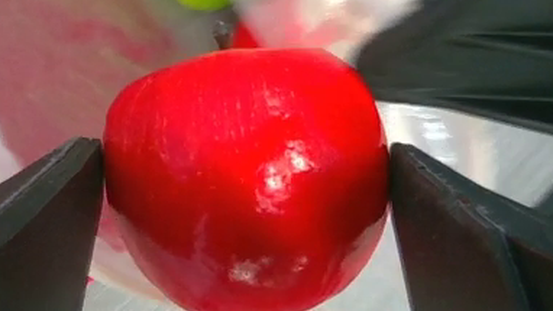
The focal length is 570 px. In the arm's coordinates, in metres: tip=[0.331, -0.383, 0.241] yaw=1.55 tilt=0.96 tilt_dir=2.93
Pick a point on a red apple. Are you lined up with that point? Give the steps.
Red apple: pixel (245, 151)
Spot straight below the gripper: (244, 152)
Gap right in the picture ≈ -0.007 m
Gap up in the picture ≈ 0.002 m
Picture right, in the arm's axes = (cos(yaw), sin(yaw)) = (cos(1.55), sin(1.55)) = (0.021, 1.000)
Picture up, in the arm's axes = (-sin(yaw), cos(yaw)) = (-1.000, 0.021)
Move = gap right · picture right + gap up · picture up = -0.007 · (0.021, 1.000) + 0.002 · (-1.000, 0.021) = (-0.002, -0.007) m
New position = tip + move = (0.331, -0.383) + (-0.002, -0.007) = (0.329, -0.390) m
Distance to move = √((-0.002)² + (-0.007)²) = 0.007 m
Lined up (within 0.02 m)? 0.007 < 0.02, so yes
